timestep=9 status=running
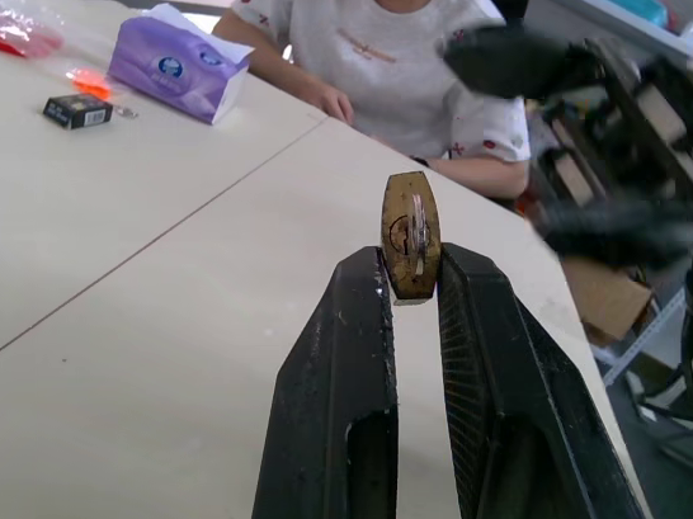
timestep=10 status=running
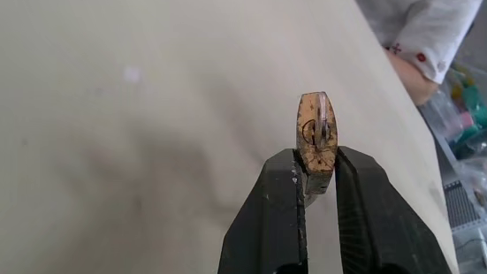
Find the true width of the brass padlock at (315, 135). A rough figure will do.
Maybe 11 mm.

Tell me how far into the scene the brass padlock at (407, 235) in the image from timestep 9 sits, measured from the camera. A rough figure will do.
The brass padlock at (407, 235) in the image from timestep 9 sits about 97 mm away.

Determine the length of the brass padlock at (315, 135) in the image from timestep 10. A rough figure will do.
32 mm, roughly.

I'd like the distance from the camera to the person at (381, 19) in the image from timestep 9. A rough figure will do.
About 902 mm from the camera.

